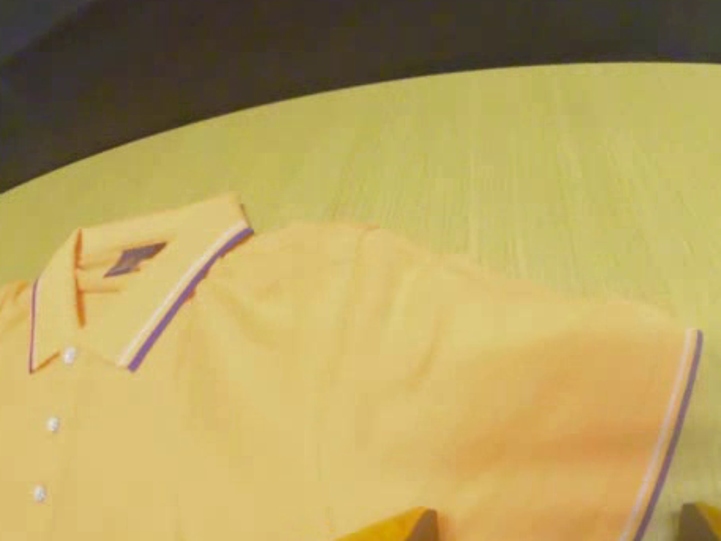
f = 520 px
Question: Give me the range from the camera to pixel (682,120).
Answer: 26.4 cm, roughly.

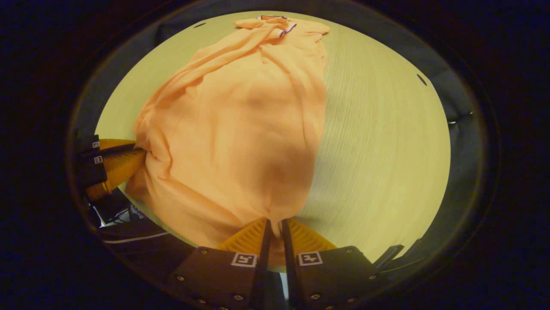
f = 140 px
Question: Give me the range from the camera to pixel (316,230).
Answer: 13.1 cm, roughly.

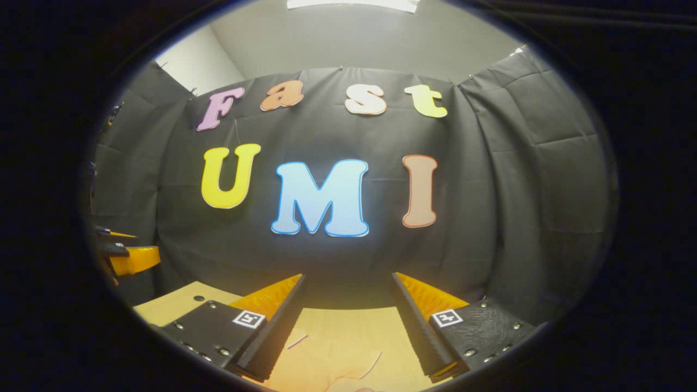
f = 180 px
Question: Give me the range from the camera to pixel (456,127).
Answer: 72.8 cm, roughly.

